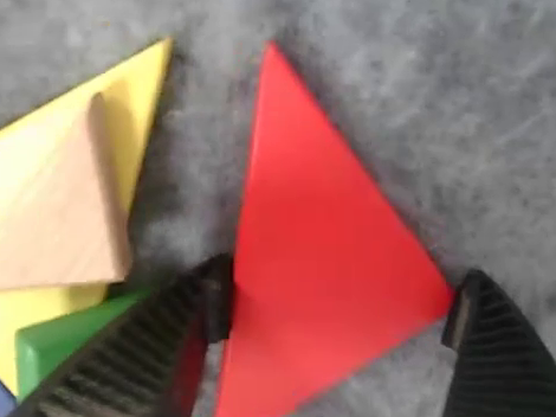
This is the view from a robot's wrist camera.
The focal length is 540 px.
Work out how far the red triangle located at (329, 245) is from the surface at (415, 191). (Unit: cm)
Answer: about 2.1 centimetres
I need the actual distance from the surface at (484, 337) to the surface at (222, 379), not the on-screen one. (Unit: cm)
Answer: about 5.7 centimetres
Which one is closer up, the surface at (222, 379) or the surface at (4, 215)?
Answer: the surface at (4, 215)
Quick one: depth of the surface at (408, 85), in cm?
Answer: about 10.4 centimetres
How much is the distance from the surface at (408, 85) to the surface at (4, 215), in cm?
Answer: about 8.3 centimetres
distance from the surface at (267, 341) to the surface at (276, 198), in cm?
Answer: about 3.3 centimetres
